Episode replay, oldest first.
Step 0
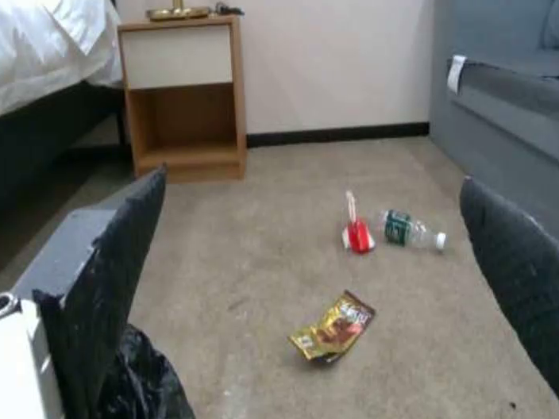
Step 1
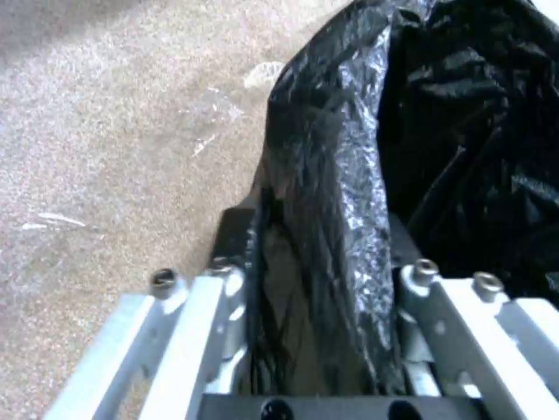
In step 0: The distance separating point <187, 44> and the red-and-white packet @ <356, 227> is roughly 0.74 m.
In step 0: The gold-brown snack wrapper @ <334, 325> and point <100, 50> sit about 0.89 m from each other.
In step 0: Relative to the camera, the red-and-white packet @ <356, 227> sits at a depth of 1.05 m.
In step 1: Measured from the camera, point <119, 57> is 0.36 m away.
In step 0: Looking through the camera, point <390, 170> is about 1.46 m away.
